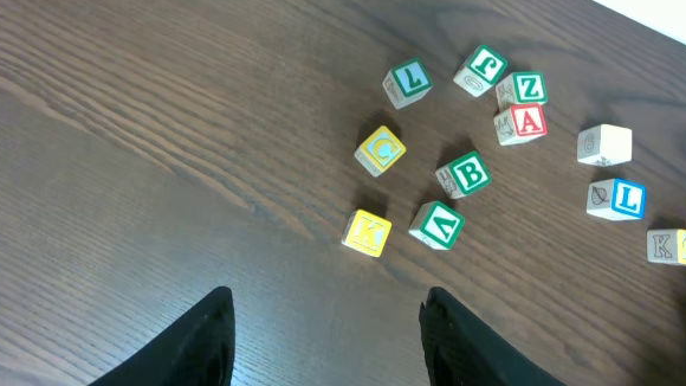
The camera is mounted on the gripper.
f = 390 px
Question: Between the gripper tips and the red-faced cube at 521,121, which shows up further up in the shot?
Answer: The red-faced cube at 521,121

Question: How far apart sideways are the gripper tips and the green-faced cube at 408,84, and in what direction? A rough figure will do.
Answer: Right 71 mm

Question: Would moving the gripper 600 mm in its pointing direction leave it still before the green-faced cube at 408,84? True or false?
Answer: False

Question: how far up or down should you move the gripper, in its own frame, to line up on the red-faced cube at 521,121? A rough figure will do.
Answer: Down 36 mm

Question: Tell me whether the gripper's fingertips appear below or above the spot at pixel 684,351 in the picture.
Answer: Above

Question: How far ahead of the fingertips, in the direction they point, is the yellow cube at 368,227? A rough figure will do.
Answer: 188 mm

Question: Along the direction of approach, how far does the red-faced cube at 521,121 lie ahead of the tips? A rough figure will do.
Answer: 254 mm

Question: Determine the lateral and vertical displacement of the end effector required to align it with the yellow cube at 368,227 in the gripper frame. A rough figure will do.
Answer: Right 34 mm, down 103 mm

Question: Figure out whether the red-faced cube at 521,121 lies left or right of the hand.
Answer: Right

